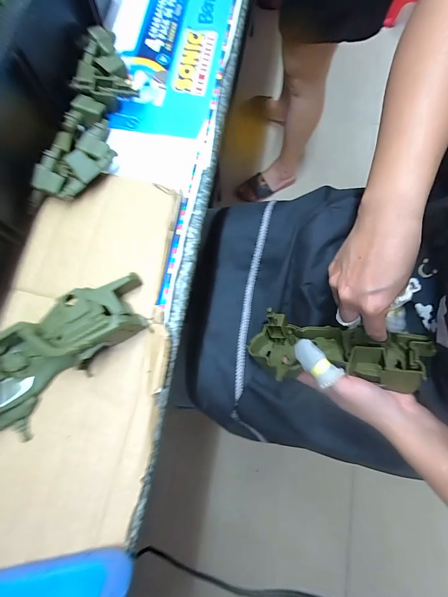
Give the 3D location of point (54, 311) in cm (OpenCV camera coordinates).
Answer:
(-13.5, 1.1, 22.3)

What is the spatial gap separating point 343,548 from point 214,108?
3.537ft

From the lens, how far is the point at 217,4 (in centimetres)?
33.3

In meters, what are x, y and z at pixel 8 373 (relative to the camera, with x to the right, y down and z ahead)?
(-0.170, 0.059, 0.222)

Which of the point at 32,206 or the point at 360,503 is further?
the point at 360,503

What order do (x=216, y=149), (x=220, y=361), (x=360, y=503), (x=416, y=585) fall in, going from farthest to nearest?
(x=360, y=503) > (x=416, y=585) > (x=220, y=361) > (x=216, y=149)

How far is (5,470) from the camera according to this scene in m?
0.221

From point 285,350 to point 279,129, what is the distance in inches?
43.52

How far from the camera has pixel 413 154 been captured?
0.217 m

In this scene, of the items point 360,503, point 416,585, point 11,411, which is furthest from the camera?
point 360,503

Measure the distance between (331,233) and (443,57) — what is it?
18.5 centimetres

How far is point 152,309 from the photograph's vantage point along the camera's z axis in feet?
0.821

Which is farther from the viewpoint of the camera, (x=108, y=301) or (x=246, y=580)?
(x=246, y=580)

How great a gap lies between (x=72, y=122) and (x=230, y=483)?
3.375 feet

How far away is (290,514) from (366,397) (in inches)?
32.57

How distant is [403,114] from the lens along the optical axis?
0.225m

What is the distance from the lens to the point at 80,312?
0.221 meters

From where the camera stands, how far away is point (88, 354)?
8.32 inches

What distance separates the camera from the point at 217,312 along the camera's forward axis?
1.302 ft

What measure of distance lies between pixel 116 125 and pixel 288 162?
0.822m

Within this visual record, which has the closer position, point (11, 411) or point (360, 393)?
point (11, 411)

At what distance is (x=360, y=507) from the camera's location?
85.2 cm

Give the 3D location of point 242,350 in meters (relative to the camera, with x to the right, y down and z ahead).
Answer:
(0.024, 0.069, 0.370)
